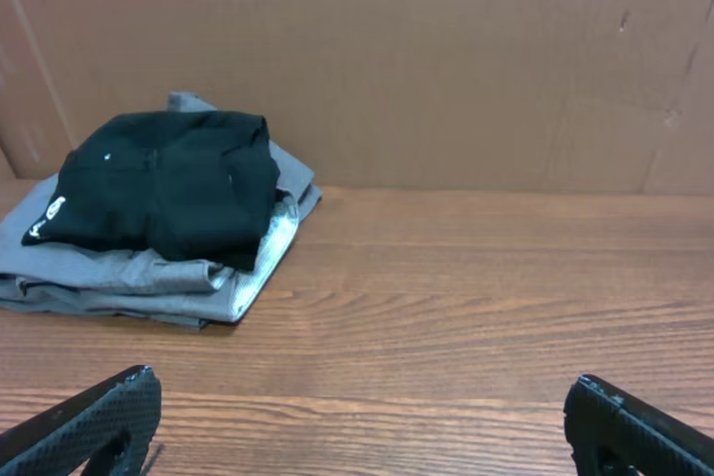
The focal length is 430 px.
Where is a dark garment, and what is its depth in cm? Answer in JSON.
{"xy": [167, 187], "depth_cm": 37.6}
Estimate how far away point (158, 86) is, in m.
0.551
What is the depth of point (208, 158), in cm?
39.9
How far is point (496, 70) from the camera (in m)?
0.530
